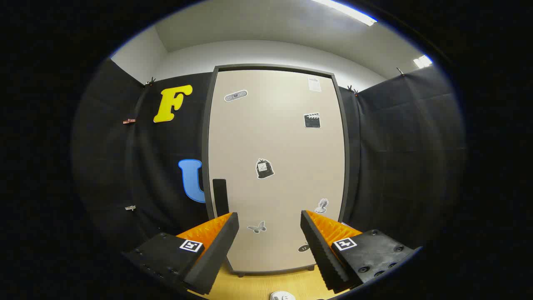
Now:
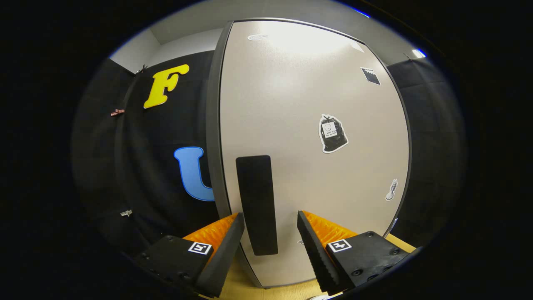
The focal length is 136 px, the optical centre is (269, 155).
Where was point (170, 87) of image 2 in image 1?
[176, 106]
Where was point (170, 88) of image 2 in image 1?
[176, 107]
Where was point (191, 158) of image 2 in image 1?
[191, 168]
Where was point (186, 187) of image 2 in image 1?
[186, 190]
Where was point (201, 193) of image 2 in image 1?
[198, 196]
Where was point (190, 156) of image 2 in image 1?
[191, 166]
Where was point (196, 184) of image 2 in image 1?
[194, 189]
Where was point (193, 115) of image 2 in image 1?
[195, 134]
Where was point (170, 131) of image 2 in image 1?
[176, 145]
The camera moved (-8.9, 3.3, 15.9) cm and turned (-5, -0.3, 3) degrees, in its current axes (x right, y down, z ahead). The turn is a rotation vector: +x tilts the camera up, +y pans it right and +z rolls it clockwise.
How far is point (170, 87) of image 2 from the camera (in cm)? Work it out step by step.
Match in image 1: (176, 106)
Lens distortion: too large to triangulate
Depth ≈ 49.6 cm
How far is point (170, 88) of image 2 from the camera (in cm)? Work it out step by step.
Match in image 1: (176, 107)
Lens distortion: too large to triangulate
Depth ≈ 49.5 cm
